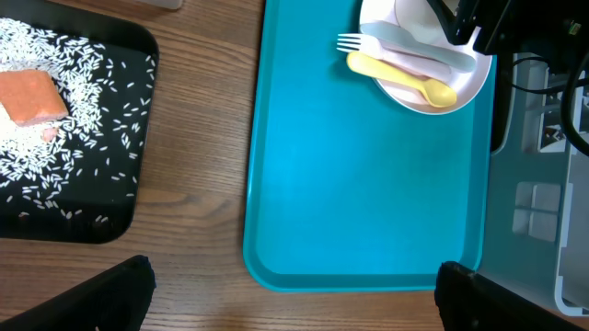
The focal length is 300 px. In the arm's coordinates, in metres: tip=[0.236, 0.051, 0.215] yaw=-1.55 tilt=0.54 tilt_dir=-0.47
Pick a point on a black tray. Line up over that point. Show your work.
Black tray: at (95, 194)
Spot straight below the gripper: (236, 200)
Offset right in the image ≈ -0.129 m
Offset up in the image ≈ 0.008 m
Image right, in the arm's axes = (cos(yaw), sin(yaw)) = (cos(-1.55), sin(-1.55)) = (0.021, -1.000)
Image up, in the arm's axes = (-sin(yaw), cos(yaw)) = (1.000, 0.021)
Move = offset right × image right + offset up × image up = -0.129 × (0.021, -1.000) + 0.008 × (1.000, 0.021) = (0.005, 0.129) m
New position = tip + move = (0.236, 0.051) + (0.005, 0.129) = (0.241, 0.180) m
Length of the move = √(0.005² + 0.129²) = 0.129 m
Lined up before moving (within 0.02 m)? 0.129 ≥ 0.02, so no
